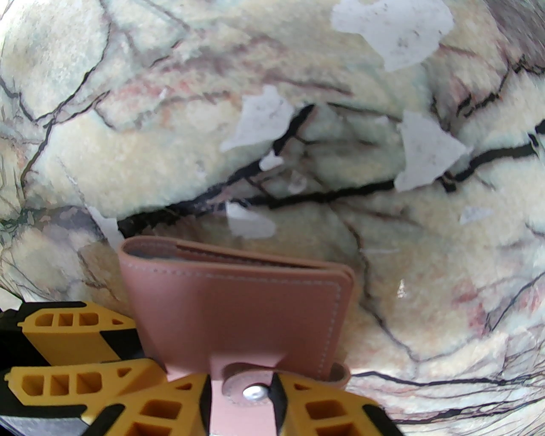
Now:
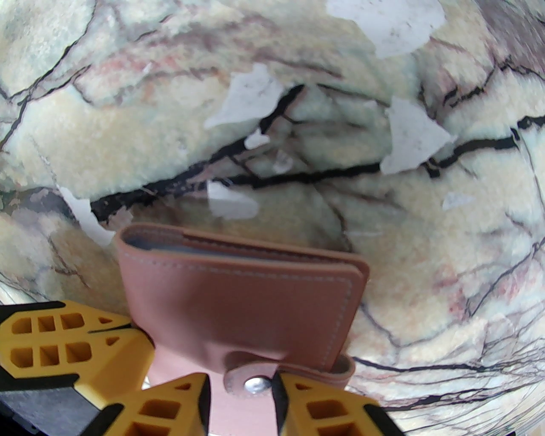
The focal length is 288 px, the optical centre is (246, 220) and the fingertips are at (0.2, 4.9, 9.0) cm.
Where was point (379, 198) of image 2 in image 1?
[394, 215]
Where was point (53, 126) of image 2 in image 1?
[78, 149]
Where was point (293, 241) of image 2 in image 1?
[310, 259]
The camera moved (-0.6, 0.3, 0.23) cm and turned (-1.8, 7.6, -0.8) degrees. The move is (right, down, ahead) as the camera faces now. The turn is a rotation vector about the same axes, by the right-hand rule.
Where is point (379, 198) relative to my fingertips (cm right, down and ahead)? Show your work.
In image 1: (394, 215)
Lens distortion: too large to triangulate
Depth ~ 7.3 cm
Right of the camera ~ 3.7 cm
Down from the camera ~ -0.6 cm
From the fingertips = (right, down, depth) - fingertips = (3.7, -0.6, 7.3) - (0.2, 4.9, 9.0) = (3.5, -5.5, -1.7) cm
Between the fingers? no
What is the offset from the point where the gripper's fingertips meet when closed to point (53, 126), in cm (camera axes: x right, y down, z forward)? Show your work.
In image 1: (78, 149)
Lens distortion: too large to triangulate
Depth ~ 8.4 cm
Right of the camera ~ -7.2 cm
Down from the camera ~ -3.5 cm
From the fingertips = (right, down, depth) - fingertips = (-7.2, -3.5, 8.4) - (0.2, 4.9, 9.0) = (-7.4, -8.4, -0.6) cm
Between the fingers? no
